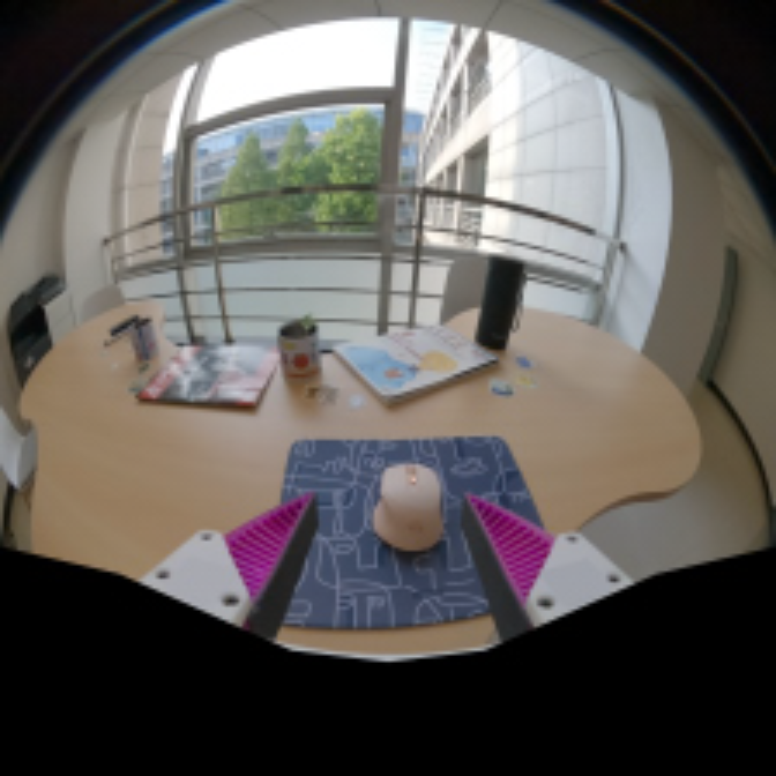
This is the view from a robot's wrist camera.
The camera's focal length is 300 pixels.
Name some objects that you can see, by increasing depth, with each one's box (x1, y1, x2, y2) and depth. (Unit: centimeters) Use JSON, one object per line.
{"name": "dark blue mouse pad", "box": [281, 436, 540, 630], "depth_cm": 25.0}
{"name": "beige computer mouse", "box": [374, 464, 443, 551], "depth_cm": 27.5}
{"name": "small potted plant", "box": [277, 315, 319, 378], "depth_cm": 47.5}
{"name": "red and grey magazine", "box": [139, 346, 281, 405], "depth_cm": 50.3}
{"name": "pen holder", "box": [128, 319, 159, 364], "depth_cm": 52.3}
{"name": "small sticker", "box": [488, 378, 513, 395], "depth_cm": 54.4}
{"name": "black cylindrical bottle", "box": [475, 256, 527, 350], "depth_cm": 58.8}
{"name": "white chair", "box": [440, 256, 488, 322], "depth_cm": 129.9}

